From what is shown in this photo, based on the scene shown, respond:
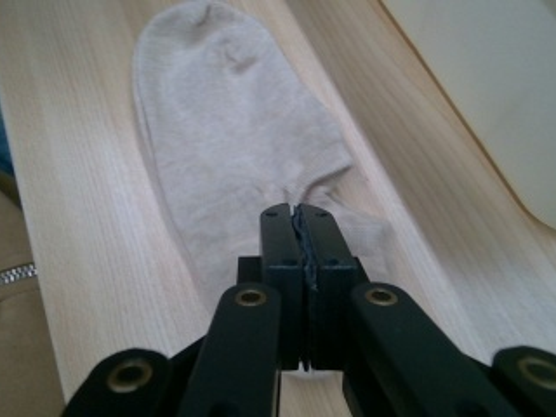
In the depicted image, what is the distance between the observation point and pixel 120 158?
0.188 meters

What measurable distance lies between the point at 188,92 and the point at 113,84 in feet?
0.156

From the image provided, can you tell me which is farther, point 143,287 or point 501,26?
point 143,287

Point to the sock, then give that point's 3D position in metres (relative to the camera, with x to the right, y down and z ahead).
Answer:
(228, 139), at (-0.024, -0.033, 0.179)

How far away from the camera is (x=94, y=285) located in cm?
17.0

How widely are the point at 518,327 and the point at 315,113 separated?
0.121m

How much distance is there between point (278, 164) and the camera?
0.168m

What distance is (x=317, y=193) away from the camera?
158 millimetres

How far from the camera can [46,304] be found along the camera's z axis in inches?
6.63

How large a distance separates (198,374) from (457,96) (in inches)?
6.72

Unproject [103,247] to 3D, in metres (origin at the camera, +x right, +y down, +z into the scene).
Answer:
(-0.083, 0.019, 0.175)

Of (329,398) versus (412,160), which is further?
(412,160)

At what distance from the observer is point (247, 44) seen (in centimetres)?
18.9

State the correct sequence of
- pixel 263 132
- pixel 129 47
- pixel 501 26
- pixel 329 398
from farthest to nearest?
pixel 129 47 → pixel 263 132 → pixel 329 398 → pixel 501 26

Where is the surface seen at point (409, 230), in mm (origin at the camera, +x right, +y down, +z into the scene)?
(58, 10, 169)

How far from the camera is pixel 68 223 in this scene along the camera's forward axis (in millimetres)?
179

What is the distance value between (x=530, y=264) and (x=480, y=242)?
2.1 cm

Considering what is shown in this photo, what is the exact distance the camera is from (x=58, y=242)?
0.177 metres
